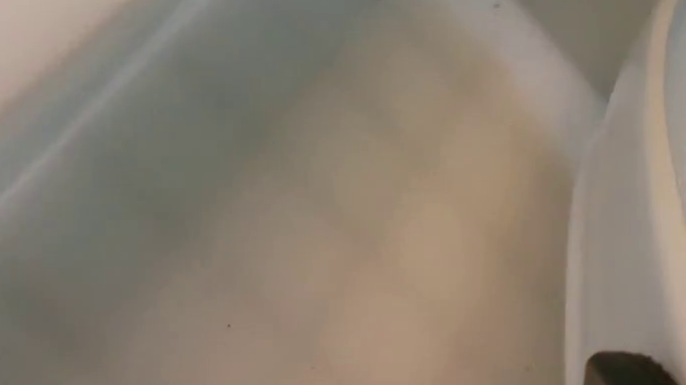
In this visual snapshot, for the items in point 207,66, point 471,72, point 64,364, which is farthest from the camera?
point 471,72

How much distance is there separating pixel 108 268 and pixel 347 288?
0.071 metres

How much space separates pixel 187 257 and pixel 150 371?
0.030m

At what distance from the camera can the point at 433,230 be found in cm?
27.9

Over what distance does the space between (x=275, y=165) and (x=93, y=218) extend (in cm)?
5.6

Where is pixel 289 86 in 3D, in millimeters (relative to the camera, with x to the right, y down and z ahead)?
(-16, -31, 261)

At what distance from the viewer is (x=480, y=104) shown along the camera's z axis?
306 mm

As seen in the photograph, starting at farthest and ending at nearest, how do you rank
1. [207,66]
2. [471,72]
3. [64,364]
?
[471,72]
[207,66]
[64,364]

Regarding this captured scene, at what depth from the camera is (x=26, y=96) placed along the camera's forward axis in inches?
8.31

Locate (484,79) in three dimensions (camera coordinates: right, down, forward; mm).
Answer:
(49, -39, 310)

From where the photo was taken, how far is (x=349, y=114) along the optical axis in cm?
27.1

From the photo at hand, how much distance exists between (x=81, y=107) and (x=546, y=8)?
181 mm

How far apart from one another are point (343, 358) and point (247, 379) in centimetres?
3.1

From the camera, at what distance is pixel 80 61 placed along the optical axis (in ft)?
0.727

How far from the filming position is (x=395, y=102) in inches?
11.16

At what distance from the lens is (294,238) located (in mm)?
248

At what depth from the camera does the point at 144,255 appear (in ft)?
0.722

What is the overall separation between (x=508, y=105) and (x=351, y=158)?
7.5cm

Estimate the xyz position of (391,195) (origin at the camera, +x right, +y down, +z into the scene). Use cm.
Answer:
(1.5, 0.1, 27.3)

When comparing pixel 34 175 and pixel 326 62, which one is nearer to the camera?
pixel 34 175

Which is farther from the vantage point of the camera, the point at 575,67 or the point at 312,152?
the point at 575,67

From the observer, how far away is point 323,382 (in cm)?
24.1

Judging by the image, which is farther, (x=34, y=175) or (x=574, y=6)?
(x=574, y=6)
